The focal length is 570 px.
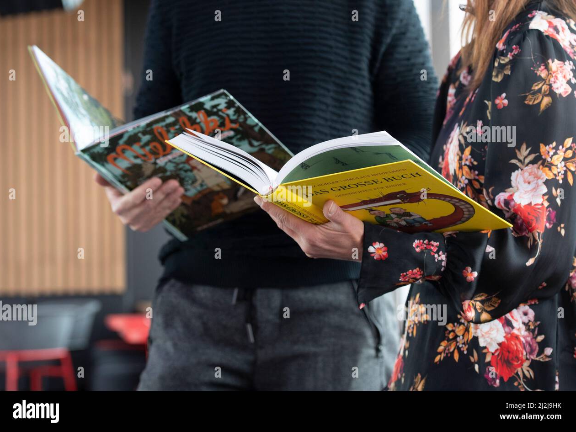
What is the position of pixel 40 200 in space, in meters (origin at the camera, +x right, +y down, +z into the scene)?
(-2.26, -0.15, 5.18)

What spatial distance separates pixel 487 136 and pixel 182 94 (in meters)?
0.66

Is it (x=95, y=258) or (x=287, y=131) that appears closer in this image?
(x=287, y=131)

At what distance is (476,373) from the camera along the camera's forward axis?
790 millimetres

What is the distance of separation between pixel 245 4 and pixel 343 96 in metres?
0.26

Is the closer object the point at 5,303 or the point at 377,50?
the point at 377,50

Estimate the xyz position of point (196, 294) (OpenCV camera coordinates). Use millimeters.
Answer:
(-170, 146, 1062)

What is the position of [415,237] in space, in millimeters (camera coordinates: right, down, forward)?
(164, 28, 735)

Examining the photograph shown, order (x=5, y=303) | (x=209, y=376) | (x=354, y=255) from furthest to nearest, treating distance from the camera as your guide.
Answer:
(x=5, y=303)
(x=209, y=376)
(x=354, y=255)

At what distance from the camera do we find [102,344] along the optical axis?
4693 millimetres

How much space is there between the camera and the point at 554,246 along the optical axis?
0.71m

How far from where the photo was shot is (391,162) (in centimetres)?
62

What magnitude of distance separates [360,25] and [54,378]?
4313 mm

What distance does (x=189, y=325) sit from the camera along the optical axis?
105 centimetres

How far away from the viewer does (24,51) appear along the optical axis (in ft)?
17.3

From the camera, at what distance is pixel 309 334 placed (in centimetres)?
101

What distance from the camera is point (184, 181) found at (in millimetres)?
1016

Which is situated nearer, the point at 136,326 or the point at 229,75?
the point at 229,75

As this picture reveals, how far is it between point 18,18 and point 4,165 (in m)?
1.38

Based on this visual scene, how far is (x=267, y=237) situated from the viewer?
104cm

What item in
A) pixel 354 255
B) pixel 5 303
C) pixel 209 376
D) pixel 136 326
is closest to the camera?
pixel 354 255

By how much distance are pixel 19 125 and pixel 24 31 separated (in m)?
0.88
